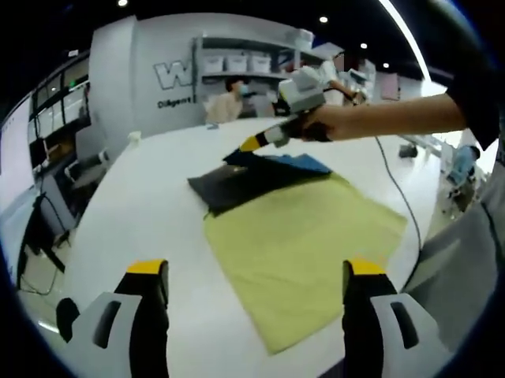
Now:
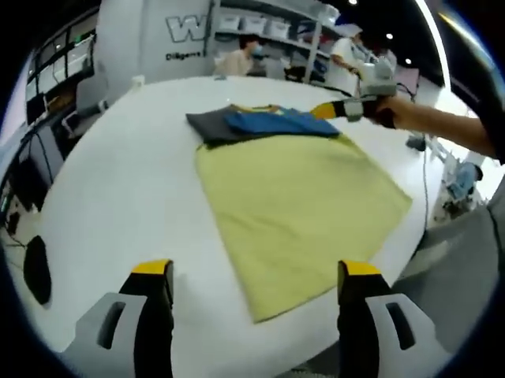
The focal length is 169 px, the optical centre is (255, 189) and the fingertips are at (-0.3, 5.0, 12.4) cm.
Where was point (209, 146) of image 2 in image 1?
[215, 213]
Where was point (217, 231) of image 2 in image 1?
[233, 291]
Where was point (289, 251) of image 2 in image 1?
[294, 298]
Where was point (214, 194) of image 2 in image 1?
[225, 260]
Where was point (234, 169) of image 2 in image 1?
[240, 234]
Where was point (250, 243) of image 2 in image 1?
[261, 297]
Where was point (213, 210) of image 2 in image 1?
[226, 274]
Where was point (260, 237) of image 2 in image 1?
[269, 290]
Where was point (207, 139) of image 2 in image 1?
[211, 206]
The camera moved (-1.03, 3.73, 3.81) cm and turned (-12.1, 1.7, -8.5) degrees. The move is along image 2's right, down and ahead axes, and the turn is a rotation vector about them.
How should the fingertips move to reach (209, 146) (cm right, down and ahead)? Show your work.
In image 1: (215, 213)
Lens distortion: too large to triangulate
Depth by eye ≈ 26.5 cm
Right of the camera ≈ -7.7 cm
Down from the camera ≈ -7.2 cm
Offset = (right, down, depth) - fingertips = (-7.7, -7.2, 26.5) - (-0.3, 5.0, 12.4) = (-7.4, -12.2, 14.1) cm
Would the fingertips close on that exact spot? no
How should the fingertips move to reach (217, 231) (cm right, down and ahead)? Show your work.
In image 1: (233, 291)
Lens distortion: too large to triangulate
Depth by eye ≈ 16.3 cm
Right of the camera ≈ -3.9 cm
Down from the camera ≈ 4.3 cm
Offset = (right, down, depth) - fingertips = (-3.9, 4.3, 16.3) - (-0.3, 5.0, 12.4) = (-3.6, -0.7, 3.9) cm
Would the fingertips close on that exact spot? no
